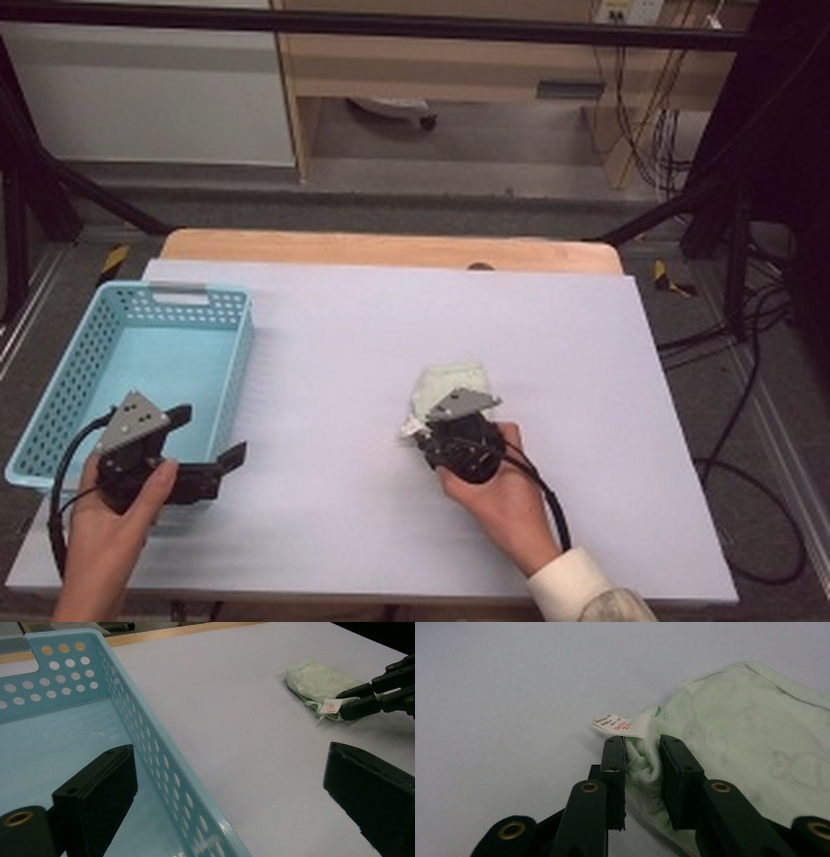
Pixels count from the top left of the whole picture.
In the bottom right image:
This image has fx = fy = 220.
Now find how far the pale green folded cloth near [750, 739] is from the small white care label near [620, 725]. 6.1 cm
Now find how far pixel [633, 686] is from pixel [802, 739]. 9.9 cm
Now find how far pixel [598, 647] is from pixel [435, 684]. 11.6 cm
Now find how far pixel [699, 772] is from pixel [543, 799]. 8.1 cm
how about pixel [633, 686], is it farther than 34 cm from the camera no
Which is closest to the camera between the pale green folded cloth near [750, 739] and pixel [784, 643]? the pale green folded cloth near [750, 739]
Is the small white care label near [620, 725] nearer the camera than pixel [435, 684], or is it the reverse? the small white care label near [620, 725]
